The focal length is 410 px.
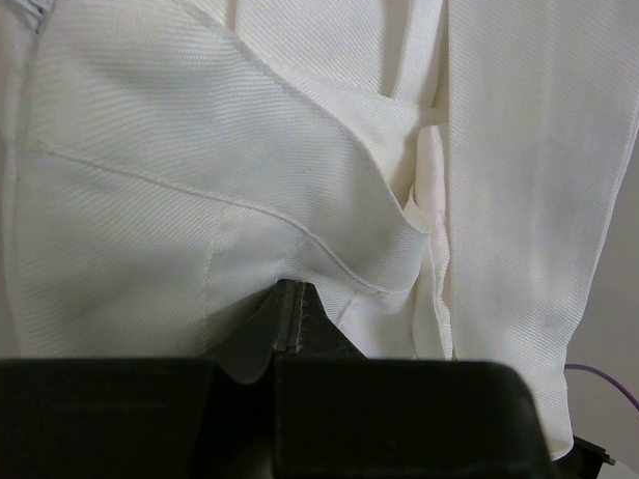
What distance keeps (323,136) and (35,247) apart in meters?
0.08

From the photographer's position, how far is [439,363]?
35 mm

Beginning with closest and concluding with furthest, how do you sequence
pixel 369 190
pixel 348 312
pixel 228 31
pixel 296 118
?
1. pixel 228 31
2. pixel 296 118
3. pixel 369 190
4. pixel 348 312

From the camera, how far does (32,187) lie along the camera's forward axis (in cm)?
8.3

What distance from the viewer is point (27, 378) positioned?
0.108 ft

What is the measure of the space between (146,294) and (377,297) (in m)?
0.10

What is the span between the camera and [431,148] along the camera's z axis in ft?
0.52

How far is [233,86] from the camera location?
10.0 centimetres

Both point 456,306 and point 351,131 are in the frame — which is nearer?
point 351,131

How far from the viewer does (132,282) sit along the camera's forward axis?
3.90 inches

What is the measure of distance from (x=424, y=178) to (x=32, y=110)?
130 mm

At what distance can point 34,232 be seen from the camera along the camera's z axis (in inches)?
3.36

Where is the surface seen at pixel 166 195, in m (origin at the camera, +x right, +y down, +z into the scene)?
(-0.037, -0.011, 0.097)

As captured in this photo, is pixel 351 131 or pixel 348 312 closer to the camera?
pixel 351 131

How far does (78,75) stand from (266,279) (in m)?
0.07

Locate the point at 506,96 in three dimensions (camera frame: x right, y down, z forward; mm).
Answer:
(74, -57, 163)

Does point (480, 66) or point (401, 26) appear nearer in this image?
point (401, 26)

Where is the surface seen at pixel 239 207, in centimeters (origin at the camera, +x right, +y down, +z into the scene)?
(-2.2, -0.9, 11.2)

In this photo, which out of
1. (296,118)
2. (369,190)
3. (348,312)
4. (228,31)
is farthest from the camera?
(348,312)

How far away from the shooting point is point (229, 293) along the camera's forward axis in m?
0.12

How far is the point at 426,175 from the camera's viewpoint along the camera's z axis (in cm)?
16.3

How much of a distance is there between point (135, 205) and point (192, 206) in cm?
1.4

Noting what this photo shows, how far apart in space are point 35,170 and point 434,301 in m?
0.15
